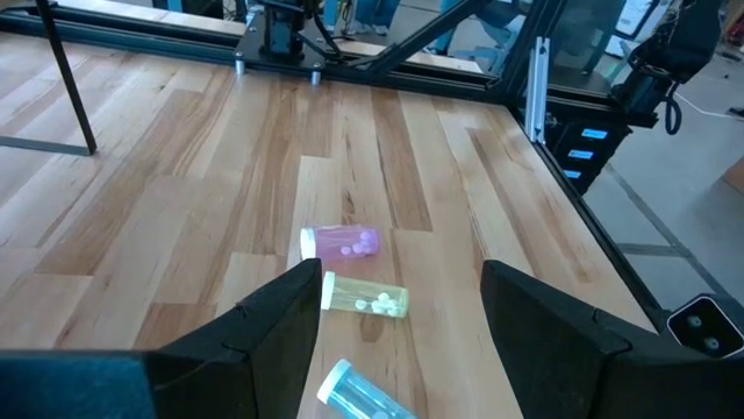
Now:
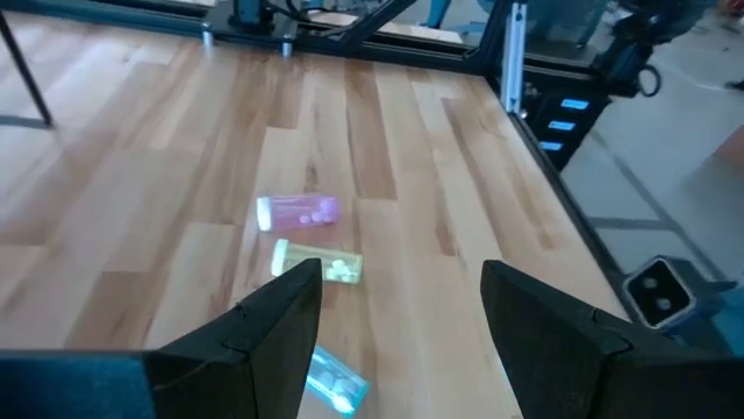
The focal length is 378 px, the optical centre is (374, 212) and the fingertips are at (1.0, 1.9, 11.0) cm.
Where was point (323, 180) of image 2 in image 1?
[360, 210]
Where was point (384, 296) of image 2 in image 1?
[428, 330]
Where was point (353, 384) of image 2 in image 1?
out of view
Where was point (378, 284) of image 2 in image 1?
[421, 318]
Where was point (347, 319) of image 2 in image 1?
[395, 354]
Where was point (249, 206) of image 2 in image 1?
[290, 237]
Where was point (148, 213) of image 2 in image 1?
[192, 243]
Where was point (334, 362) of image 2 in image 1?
[387, 400]
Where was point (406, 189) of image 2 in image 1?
[440, 220]
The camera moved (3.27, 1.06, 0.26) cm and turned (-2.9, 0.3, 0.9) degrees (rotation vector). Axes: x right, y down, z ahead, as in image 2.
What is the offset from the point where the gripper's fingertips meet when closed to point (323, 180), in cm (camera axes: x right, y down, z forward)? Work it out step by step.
Match in image 1: (360, 210)
Lens distortion: small
Without the rotation = (360, 210) rotated by (2.9, -0.3, -0.9) degrees = (358, 191)
Parallax in x = 358 - 323 = 35 px
Pixels from centre = 358 - 374 = -16 px
Depth = (focal length · move right - pixels from centre · move ahead) / parallax = (378 · 3.27 - (-16) · 0.26) / 35 = (1236.06 - (-4.16)) / 35 = 1240.22 / 35 = 35.4 cm
Right of the camera = (x - centre x) · depth / focal length = (323 - 374) · 35.4 / 378 = -4.8 cm
Down from the camera = (y - centre y) · depth / focal length = (180 - 212) · 35.4 / 378 = -3.0 cm
Offset = (right, down, depth) - fingertips = (-4.8, -3.0, 35.4) - (1.0, 1.9, 11.0) = (-5.8, -4.9, 24.4) cm
Between the fingers? no
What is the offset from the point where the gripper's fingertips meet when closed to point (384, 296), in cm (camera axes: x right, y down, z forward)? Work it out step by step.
Match in image 1: (428, 330)
Lens distortion: small
Without the rotation = (428, 330) rotated by (2.9, -0.3, -0.9) degrees = (427, 308)
Parallax in x = 427 - 384 = 43 px
Pixels from centre = 427 - 374 = 53 px
Depth = (focal length · move right - pixels from centre · move ahead) / parallax = (378 · 3.27 - 53 · 0.26) / 43 = (1236.06 - 13.78) / 43 = 1222.28 / 43 = 28.4 cm
Right of the camera = (x - centre x) · depth / focal length = (384 - 374) · 28.4 / 378 = 0.8 cm
Down from the camera = (y - centre y) · depth / focal length = (296 - 212) · 28.4 / 378 = 6.3 cm
Offset = (right, down, depth) - fingertips = (0.8, 6.3, 28.4) - (1.0, 1.9, 11.0) = (-0.2, 4.4, 17.4) cm
Between the fingers? no
